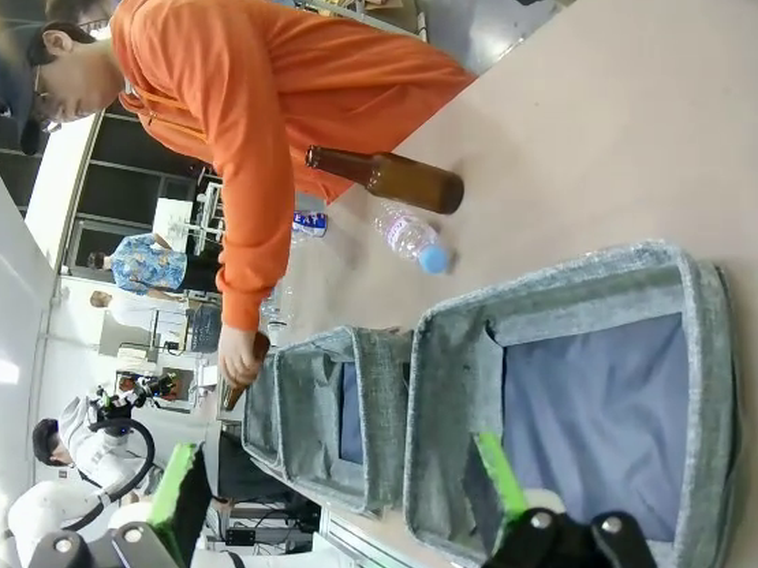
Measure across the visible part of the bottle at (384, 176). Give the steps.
Physical size ≈ 5.1 cm
Opposite edges: (379, 195), (391, 153)
Apparent size = √((391 - 379)² + (195 - 153)²) = 44 px
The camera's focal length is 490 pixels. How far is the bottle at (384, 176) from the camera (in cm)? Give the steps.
Distance from the camera = focal length · physical size / apparent size = 490 · 5.1 / 44 = 56.8 cm
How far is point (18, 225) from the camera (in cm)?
384.2
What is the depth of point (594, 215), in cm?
37.9
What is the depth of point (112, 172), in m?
5.684
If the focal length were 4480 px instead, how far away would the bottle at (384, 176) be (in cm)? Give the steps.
Distance from the camera = focal length · physical size / apparent size = 4480 · 5.1 / 44 = 519.3 cm
